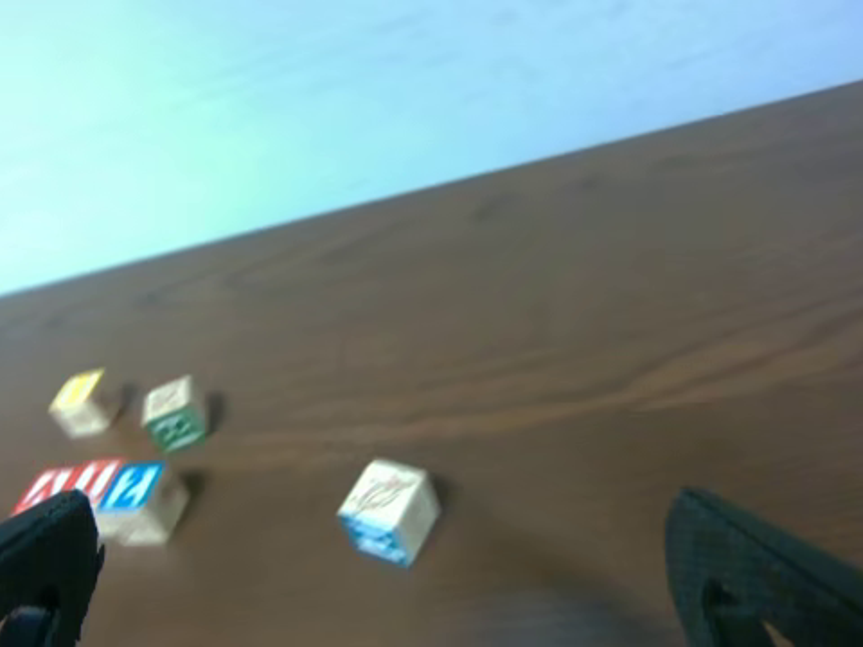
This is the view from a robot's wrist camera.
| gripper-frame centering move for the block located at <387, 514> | 1 cm right; 11 cm down |
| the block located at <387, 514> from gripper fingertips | 16 cm |
